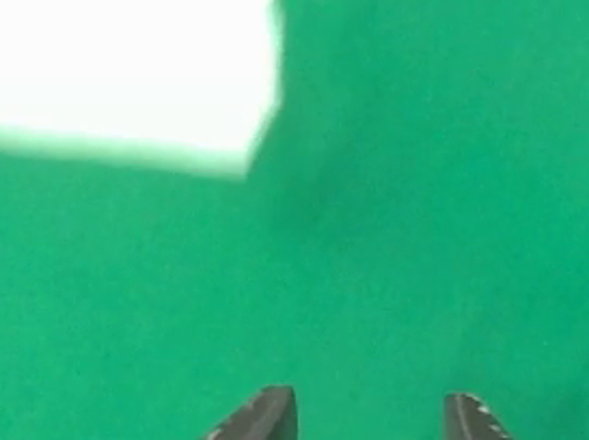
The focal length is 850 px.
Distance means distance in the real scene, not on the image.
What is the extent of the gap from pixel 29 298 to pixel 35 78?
0.082 metres

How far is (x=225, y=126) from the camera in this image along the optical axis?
11.27 inches

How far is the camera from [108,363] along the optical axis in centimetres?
29.2

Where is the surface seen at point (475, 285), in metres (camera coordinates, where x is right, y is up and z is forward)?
(0.051, -0.018, 0.233)

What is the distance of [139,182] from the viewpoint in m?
0.300

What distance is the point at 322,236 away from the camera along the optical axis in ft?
0.852

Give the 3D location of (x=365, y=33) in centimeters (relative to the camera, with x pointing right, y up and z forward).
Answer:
(2.2, 5.6, 26.6)

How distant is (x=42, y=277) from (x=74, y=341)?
2.9cm

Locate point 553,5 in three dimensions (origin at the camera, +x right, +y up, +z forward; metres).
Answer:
(0.073, 0.060, 0.238)

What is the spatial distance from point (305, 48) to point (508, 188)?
0.083 m

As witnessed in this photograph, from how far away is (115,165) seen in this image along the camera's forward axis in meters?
0.307

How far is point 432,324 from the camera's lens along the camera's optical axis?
237mm

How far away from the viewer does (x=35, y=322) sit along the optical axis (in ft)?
1.022

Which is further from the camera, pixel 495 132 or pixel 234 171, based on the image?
pixel 234 171

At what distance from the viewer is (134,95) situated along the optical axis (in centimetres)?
30.9

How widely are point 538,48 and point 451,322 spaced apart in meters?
0.081

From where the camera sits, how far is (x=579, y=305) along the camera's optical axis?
217mm

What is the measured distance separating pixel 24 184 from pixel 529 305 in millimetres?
195

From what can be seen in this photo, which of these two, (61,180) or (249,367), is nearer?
(249,367)

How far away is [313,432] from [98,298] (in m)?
0.096
